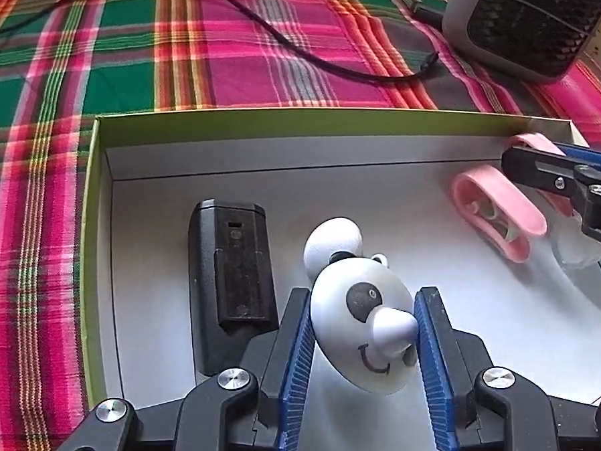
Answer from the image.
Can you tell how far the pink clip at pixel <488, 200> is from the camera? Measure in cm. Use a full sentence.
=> Looking through the camera, the pink clip at pixel <488, 200> is about 18.8 cm away.
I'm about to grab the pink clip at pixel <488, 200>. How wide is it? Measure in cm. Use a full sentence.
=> To grasp the pink clip at pixel <488, 200>, the gripper must open about 2.6 cm.
